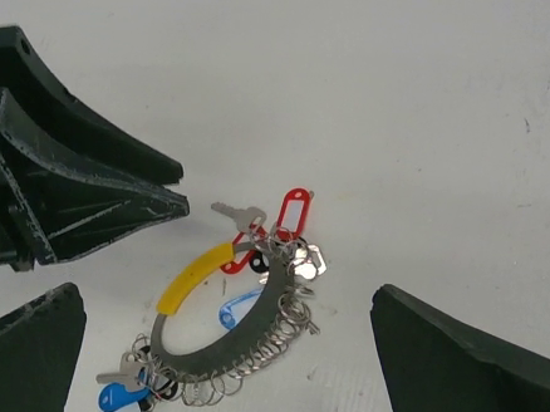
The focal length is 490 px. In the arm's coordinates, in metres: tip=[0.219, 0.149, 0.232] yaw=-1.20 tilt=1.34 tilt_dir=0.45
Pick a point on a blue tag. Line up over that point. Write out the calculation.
Blue tag: pixel (235, 309)
Going straight down, the gripper lands at: (328, 391)
Error right in the image ≈ -0.066 m
Error up in the image ≈ 0.064 m
Image right, in the arm's axes = (cos(yaw), sin(yaw)) = (cos(-1.20), sin(-1.20)) = (0.362, -0.932)
Image up, in the arm's axes = (-sin(yaw), cos(yaw)) = (0.932, 0.362)
Move = error right × image right + error up × image up = -0.066 × (0.362, -0.932) + 0.064 × (0.932, 0.362) = (0.036, 0.085) m
New position = tip + move = (0.219, 0.149) + (0.036, 0.085) = (0.255, 0.234) m
Distance to move = √(0.036² + 0.085²) = 0.092 m
Lined up before the move (within 0.02 m)? 0.092 ≥ 0.02, so no
